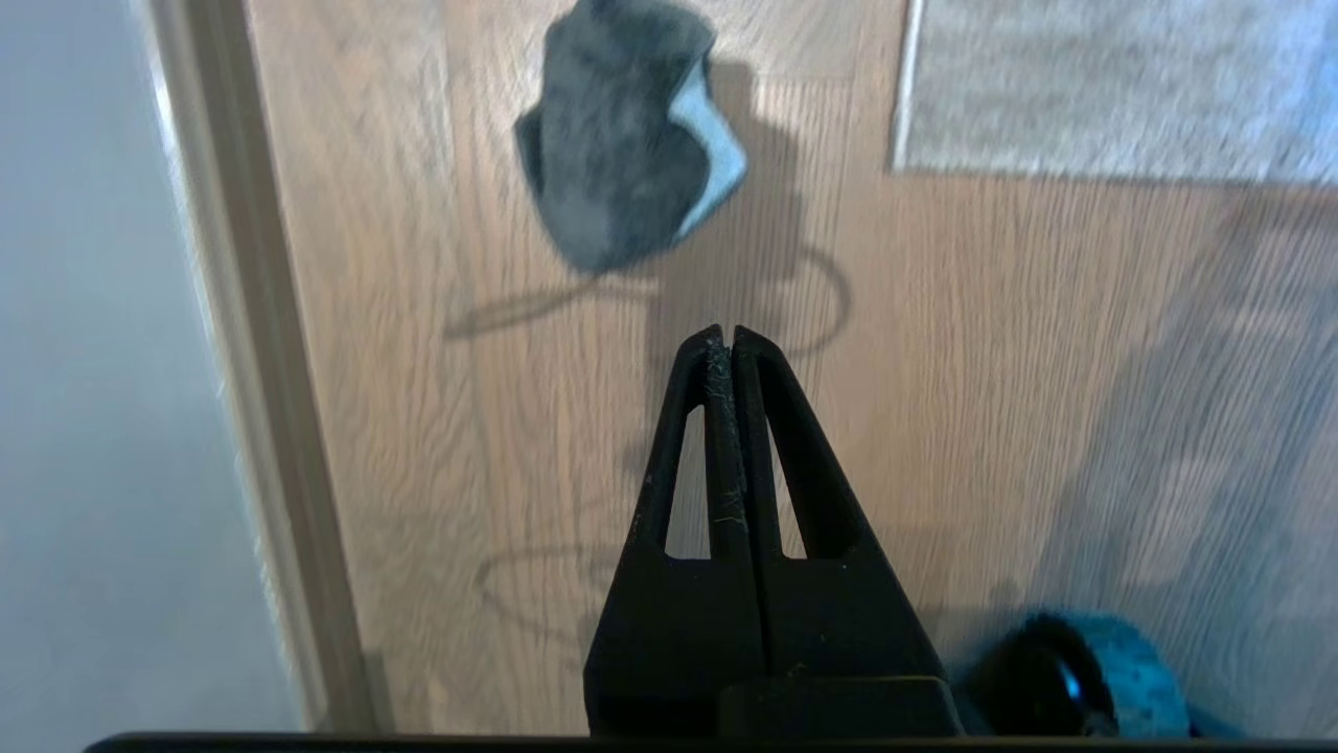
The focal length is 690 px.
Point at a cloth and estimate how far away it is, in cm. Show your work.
Position in the image: (627, 137)
Opposite edges: (519, 154), (715, 106)
Span in pixels = sqrt((715 - 519)**2 + (154 - 106)**2) = 202 px
Actual span ~ 12.6 cm
Depth = focal length * actual span / span in pixels = 690 * 12.6 / 202 = 43.0 cm
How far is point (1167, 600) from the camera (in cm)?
58.4
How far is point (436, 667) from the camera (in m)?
0.604
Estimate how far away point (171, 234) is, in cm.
37.0
